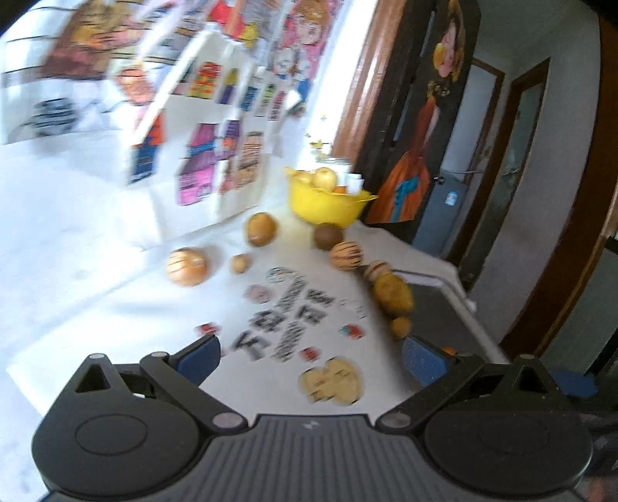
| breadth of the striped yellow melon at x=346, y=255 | 5.5 centimeters |
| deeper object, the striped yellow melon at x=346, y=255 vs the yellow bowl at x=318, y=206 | The yellow bowl |
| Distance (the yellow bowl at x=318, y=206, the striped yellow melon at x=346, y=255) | 16.8 centimeters |
